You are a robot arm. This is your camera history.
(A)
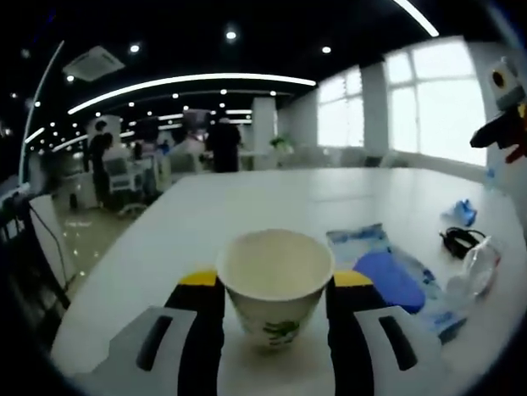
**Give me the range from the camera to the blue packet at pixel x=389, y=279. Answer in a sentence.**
The z-distance from the camera to the blue packet at pixel x=389, y=279 is 5.9 inches.

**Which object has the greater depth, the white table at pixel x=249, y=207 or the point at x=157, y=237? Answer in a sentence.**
In terms of distance to the camera, between the white table at pixel x=249, y=207 and the point at x=157, y=237 the larger belongs to the white table at pixel x=249, y=207.

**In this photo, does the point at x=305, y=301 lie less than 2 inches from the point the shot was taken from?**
No.

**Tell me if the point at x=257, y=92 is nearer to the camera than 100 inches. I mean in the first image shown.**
No.

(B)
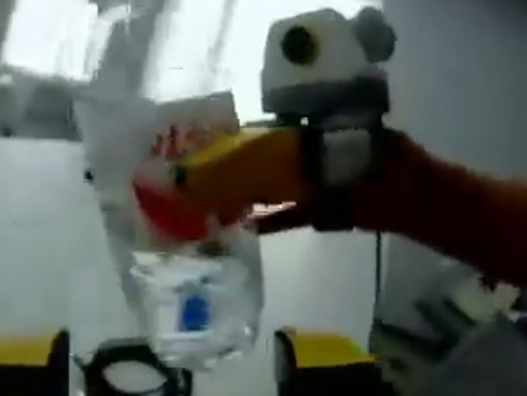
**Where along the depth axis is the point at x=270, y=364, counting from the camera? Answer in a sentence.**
From where the picture was taken, the point at x=270, y=364 is about 17.6 inches away.

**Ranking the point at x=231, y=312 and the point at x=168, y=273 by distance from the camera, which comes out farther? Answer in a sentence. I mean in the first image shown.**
Of the point at x=231, y=312 and the point at x=168, y=273, the more remote from the camera is the point at x=168, y=273.

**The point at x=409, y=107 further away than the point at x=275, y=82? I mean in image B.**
Yes.

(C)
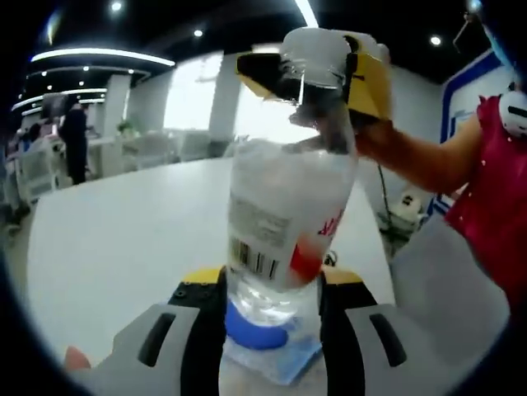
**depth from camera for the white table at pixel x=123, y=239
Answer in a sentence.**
The range from the camera to the white table at pixel x=123, y=239 is 11.7 inches.

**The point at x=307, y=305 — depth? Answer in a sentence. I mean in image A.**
The distance from the camera to the point at x=307, y=305 is 3.3 inches.

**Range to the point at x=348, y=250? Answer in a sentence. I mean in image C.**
The camera is separated from the point at x=348, y=250 by 17.9 inches.

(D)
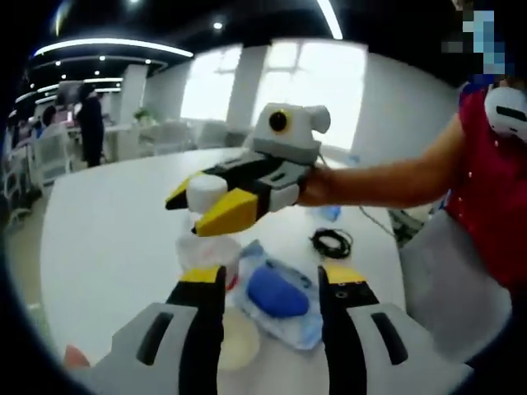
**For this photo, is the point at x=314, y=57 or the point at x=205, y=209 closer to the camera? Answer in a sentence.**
Checking the point at x=314, y=57 against the point at x=205, y=209, the one with less depth is the point at x=205, y=209.

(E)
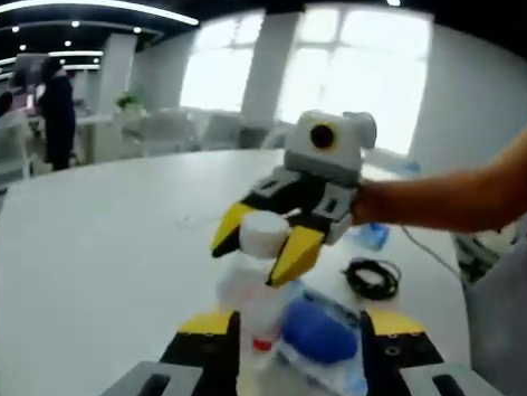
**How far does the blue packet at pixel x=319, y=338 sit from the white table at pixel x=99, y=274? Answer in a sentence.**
From the white table at pixel x=99, y=274 to the blue packet at pixel x=319, y=338 it is 12.9 inches.

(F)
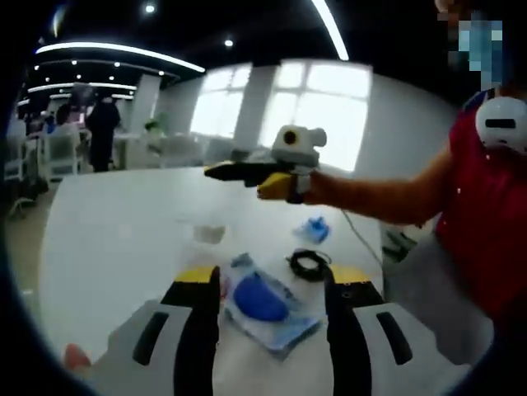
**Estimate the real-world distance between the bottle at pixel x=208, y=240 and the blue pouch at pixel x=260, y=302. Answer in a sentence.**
Measured point to point, the bottle at pixel x=208, y=240 and the blue pouch at pixel x=260, y=302 are 7.1 inches apart.

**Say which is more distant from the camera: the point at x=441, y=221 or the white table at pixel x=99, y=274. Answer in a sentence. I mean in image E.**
Between the point at x=441, y=221 and the white table at pixel x=99, y=274, the more distant from the lens is the white table at pixel x=99, y=274.

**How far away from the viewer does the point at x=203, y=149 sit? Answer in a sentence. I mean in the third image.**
The camera is separated from the point at x=203, y=149 by 100.5 inches.

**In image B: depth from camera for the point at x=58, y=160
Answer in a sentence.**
Looking through the camera, the point at x=58, y=160 is about 38.9 inches away.

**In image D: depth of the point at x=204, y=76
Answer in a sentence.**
Looking through the camera, the point at x=204, y=76 is about 128.3 inches away.

